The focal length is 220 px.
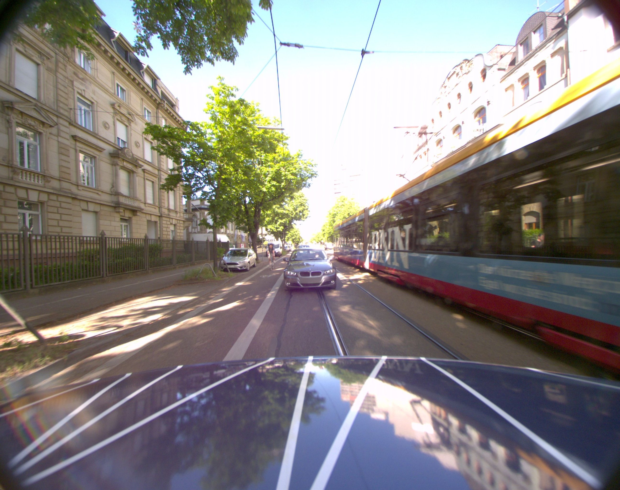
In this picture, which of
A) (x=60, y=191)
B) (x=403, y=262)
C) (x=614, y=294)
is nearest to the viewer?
(x=614, y=294)

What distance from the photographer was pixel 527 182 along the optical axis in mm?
2866

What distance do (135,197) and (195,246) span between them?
7.20 m

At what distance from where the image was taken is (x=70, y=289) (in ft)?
25.6

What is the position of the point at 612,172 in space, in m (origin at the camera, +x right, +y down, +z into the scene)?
(4.81, -1.19, 3.48)

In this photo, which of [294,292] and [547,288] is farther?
[294,292]

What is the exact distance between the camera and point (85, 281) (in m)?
9.96

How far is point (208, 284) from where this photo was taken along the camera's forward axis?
9.64m

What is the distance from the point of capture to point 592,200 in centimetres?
412

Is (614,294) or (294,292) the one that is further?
(294,292)

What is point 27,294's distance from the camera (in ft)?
22.0

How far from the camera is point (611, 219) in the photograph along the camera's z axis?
3.78 meters

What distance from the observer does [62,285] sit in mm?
8030

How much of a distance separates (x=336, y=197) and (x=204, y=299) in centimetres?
5974

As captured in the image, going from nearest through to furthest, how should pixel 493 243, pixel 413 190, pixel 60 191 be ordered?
pixel 493 243
pixel 413 190
pixel 60 191

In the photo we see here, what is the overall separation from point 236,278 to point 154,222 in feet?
53.0

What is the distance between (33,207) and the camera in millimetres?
13065

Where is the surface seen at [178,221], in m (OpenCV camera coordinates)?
(-15.18, -2.96, 24.92)

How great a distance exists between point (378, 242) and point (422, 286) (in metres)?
3.48

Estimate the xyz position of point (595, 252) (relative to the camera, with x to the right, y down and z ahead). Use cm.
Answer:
(537, 9, 411)

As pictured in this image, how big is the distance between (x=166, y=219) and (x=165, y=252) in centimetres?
1150

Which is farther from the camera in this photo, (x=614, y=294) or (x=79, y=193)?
(x=79, y=193)

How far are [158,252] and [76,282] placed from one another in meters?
4.44
